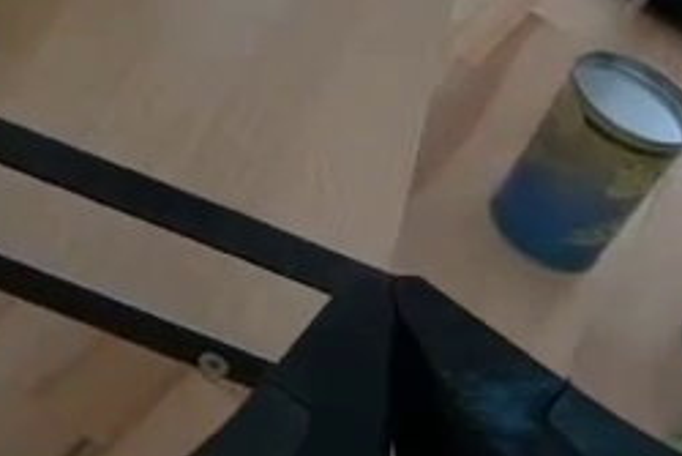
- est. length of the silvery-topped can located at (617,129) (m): 0.115
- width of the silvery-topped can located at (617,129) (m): 0.060
